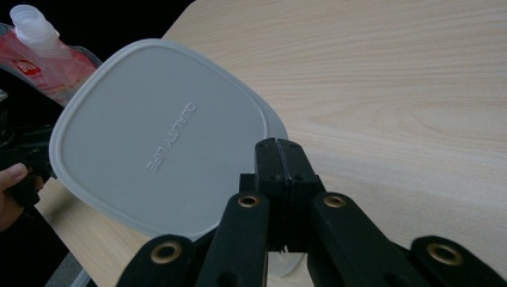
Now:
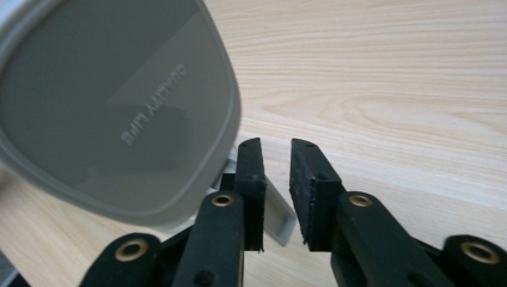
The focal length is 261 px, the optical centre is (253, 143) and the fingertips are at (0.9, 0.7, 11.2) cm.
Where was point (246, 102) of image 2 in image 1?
[290, 114]
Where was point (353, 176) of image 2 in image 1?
[415, 192]
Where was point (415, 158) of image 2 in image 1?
[490, 171]
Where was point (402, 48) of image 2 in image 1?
[462, 44]
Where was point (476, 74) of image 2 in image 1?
out of view
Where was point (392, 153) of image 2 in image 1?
[460, 165]
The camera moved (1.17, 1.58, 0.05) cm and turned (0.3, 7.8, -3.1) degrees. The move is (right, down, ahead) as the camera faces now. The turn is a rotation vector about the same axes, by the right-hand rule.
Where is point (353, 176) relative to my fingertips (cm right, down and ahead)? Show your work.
Match in image 1: (415, 192)
Lens distortion: small
With the camera's turn undone = (415, 192) rotated by (-0.3, -7.8, 3.1) degrees = (367, 197)
Shift in y = 197 − 176 = 21 px
Pixels from centre = 197 − 143 = 54 px
Depth = (focal length × move down − pixels from centre × move ahead) / shift = (261 × 1.58 − 54 × 0.05) / 21 = (412.38 − 2.7) / 21 = 409.68 / 21 = 19.5 cm
Right of the camera = (x − centre x) × depth / focal length = (353 − 253) × 19.5 / 261 = 7.5 cm
Down from the camera = (y − centre y) × depth / focal length = (176 − 143) × 19.5 / 261 = 2.5 cm
Offset = (right, down, depth) − fingertips = (7.5, 2.5, 19.5) − (0.9, 0.7, 11.2) = (6.6, 1.8, 8.3) cm
Is that point where the fingertips would close? no
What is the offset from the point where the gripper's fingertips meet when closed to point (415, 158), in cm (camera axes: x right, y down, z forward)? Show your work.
Match in image 1: (490, 171)
Lens distortion: small
With the camera's turn undone = (490, 171) rotated by (-0.3, -7.8, 3.1) degrees = (430, 180)
Shift in y = 180 − 158 = 22 px
Pixels from centre = 180 − 143 = 37 px
Depth = (focal length × move down − pixels from centre × move ahead) / shift = (261 × 1.58 − 37 × 0.05) / 22 = (412.38 − 1.85) / 22 = 410.53 / 22 = 18.7 cm
Right of the camera ≈ 11.8 cm
Down from the camera ≈ 1.1 cm
Offset = (right, down, depth) − fingertips = (11.8, 1.1, 18.7) − (0.9, 0.7, 11.2) = (10.9, 0.4, 7.5) cm
Is that point where the fingertips would close? no
